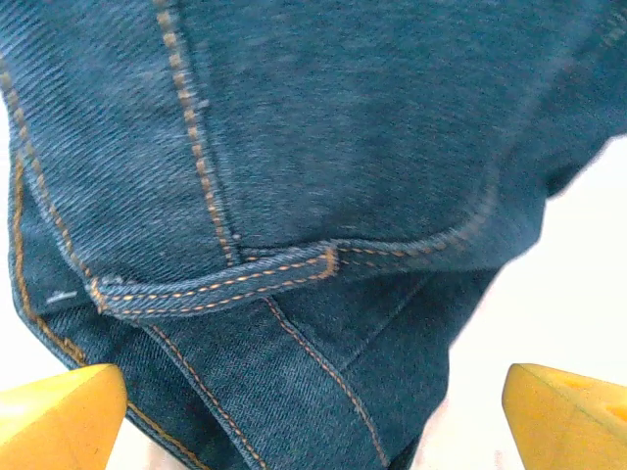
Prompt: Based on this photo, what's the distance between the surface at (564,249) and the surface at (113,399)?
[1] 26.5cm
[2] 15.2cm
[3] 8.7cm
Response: [1] 26.5cm

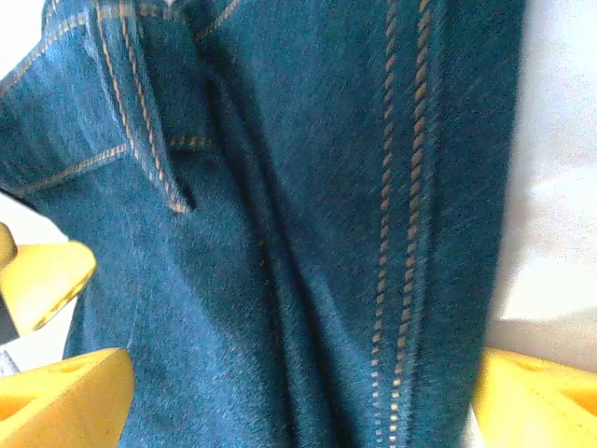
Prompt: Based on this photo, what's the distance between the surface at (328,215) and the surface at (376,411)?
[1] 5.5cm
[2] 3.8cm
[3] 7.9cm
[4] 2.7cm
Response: [1] 5.5cm

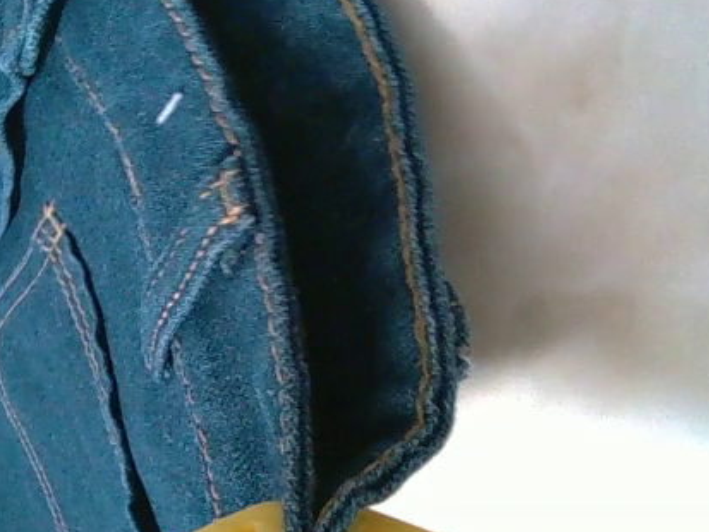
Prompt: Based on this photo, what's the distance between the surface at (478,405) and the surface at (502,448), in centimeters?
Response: 0.8cm.

